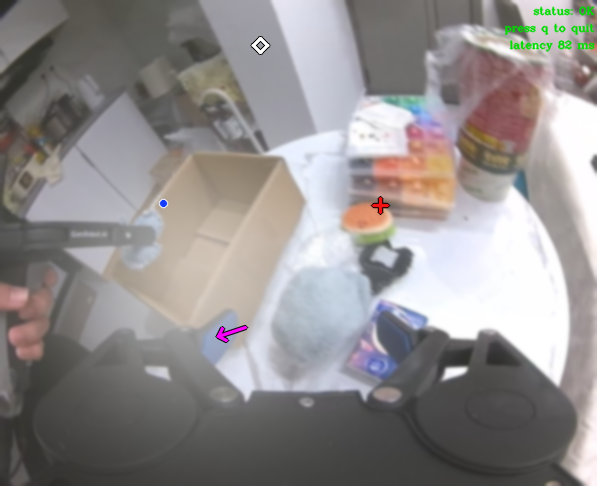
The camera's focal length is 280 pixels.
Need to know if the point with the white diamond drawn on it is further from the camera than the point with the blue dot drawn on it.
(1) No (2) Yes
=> (2)
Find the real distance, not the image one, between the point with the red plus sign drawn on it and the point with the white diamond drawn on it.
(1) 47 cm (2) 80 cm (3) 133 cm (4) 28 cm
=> (2)
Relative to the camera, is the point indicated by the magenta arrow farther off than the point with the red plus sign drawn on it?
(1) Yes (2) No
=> (2)
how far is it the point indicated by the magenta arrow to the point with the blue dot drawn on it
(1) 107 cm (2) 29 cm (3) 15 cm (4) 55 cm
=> (2)
